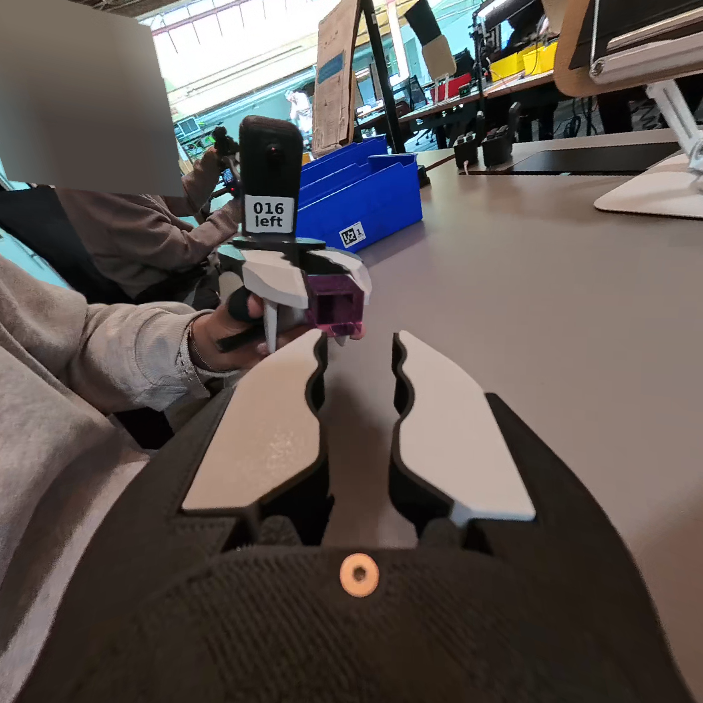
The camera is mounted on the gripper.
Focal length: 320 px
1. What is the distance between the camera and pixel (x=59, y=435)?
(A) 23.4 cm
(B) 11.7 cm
(A) 23.4 cm
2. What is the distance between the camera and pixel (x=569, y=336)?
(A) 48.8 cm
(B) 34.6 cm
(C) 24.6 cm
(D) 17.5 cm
(C) 24.6 cm
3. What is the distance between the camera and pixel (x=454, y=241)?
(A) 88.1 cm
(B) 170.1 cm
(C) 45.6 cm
(C) 45.6 cm
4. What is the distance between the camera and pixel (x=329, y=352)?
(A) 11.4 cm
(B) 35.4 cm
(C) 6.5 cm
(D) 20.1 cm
(B) 35.4 cm
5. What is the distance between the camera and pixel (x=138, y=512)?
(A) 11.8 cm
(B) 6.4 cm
(B) 6.4 cm
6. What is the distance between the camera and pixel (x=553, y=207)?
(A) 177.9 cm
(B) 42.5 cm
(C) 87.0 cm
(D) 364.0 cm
(B) 42.5 cm
